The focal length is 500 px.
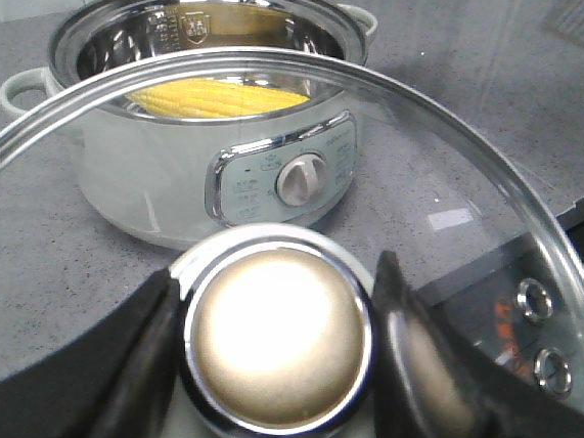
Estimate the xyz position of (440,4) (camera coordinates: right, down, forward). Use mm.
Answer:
(235, -340, 789)

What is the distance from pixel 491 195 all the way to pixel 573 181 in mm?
85

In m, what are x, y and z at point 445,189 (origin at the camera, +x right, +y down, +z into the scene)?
(0.142, -0.027, 0.465)

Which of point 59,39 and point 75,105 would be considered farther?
point 59,39

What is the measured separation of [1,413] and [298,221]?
0.307 m

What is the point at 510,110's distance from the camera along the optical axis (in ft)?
1.859

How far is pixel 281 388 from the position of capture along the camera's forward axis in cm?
10.3

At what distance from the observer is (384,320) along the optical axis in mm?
107

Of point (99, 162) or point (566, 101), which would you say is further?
point (566, 101)

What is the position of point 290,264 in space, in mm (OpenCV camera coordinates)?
(0, 10, 115)

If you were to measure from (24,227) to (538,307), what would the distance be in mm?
384

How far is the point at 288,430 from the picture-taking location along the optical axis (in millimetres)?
99

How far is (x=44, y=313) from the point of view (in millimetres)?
356

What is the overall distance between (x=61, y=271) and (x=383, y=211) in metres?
0.266

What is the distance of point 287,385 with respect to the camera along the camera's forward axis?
0.337 ft

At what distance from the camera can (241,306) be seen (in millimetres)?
110

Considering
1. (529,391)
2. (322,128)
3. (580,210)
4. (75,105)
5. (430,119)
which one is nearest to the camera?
(529,391)

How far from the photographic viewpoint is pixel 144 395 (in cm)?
9.1

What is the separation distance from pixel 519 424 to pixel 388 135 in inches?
18.82

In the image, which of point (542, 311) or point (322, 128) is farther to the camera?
point (322, 128)

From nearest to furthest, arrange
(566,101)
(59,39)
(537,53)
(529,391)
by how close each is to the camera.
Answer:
(529,391)
(59,39)
(566,101)
(537,53)

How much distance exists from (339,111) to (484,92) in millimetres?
328

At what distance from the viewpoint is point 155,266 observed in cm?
39.0
